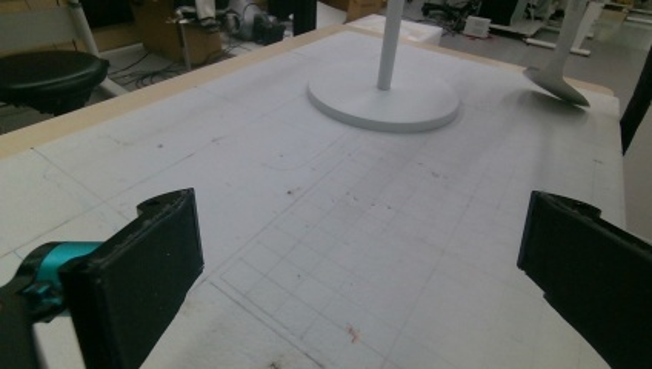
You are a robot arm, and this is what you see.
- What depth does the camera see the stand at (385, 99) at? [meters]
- 0.441 m.
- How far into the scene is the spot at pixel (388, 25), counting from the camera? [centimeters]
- That's 41.2 cm.
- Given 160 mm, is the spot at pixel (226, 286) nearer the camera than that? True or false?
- false
